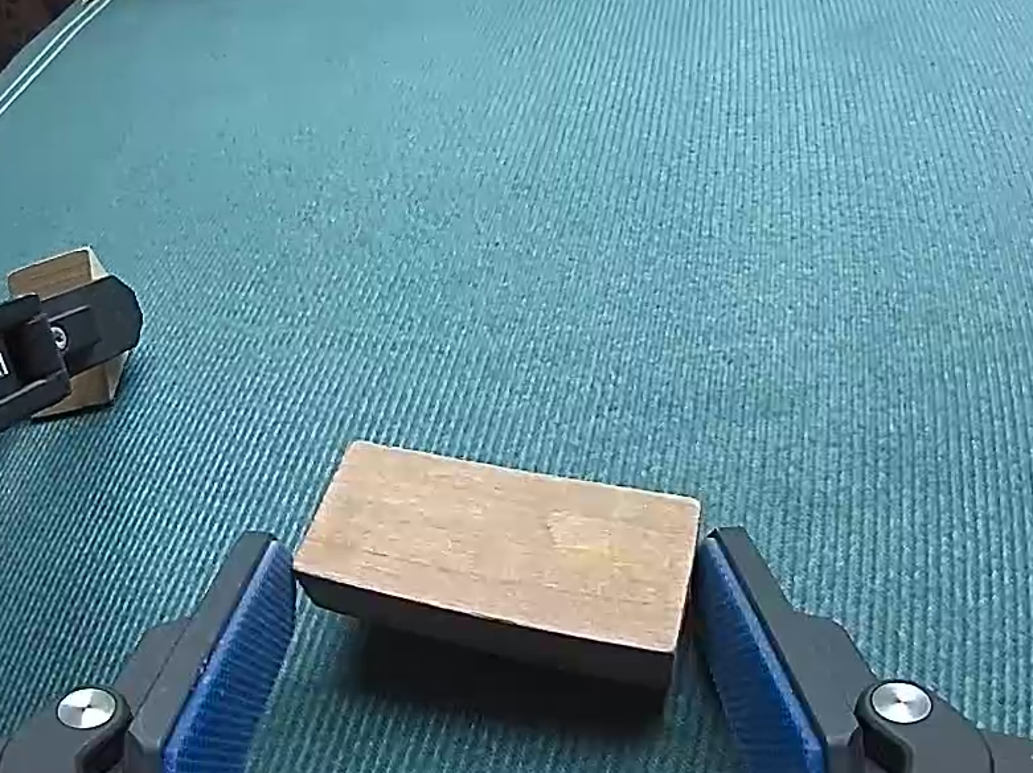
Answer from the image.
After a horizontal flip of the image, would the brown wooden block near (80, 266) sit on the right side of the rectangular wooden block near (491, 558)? yes
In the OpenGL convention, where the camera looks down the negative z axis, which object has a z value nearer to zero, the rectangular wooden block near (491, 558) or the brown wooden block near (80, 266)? the rectangular wooden block
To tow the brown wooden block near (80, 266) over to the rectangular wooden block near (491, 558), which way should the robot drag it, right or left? right
